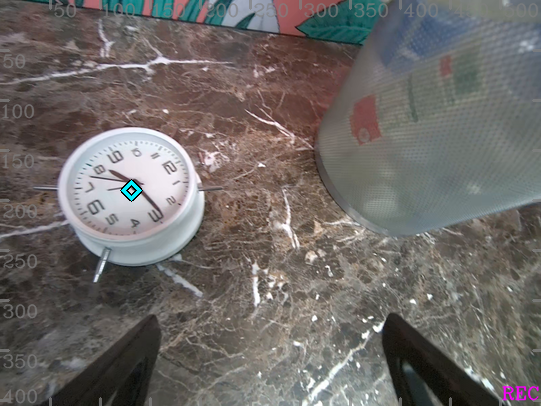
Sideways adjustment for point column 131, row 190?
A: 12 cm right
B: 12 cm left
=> B
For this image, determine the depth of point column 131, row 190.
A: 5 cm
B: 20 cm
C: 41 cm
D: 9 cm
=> B
